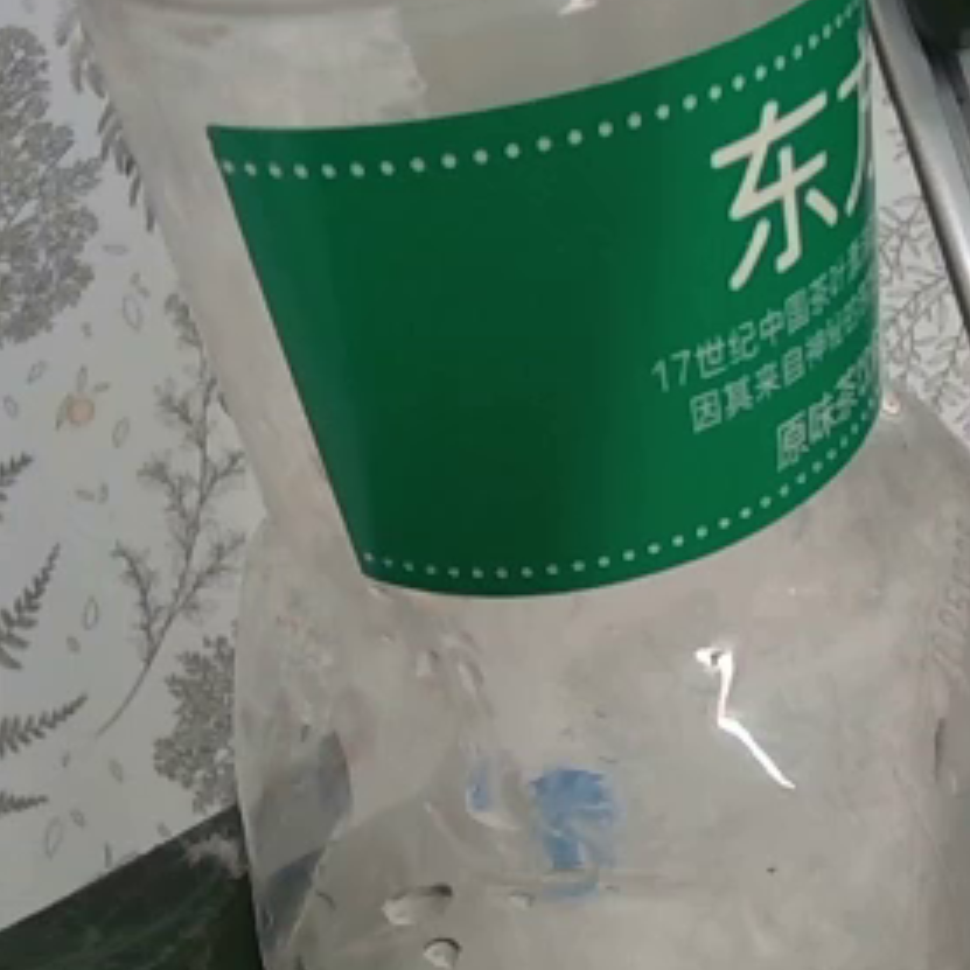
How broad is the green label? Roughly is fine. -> roughly 0.03 meters
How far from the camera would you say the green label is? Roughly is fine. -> roughly 0.06 meters
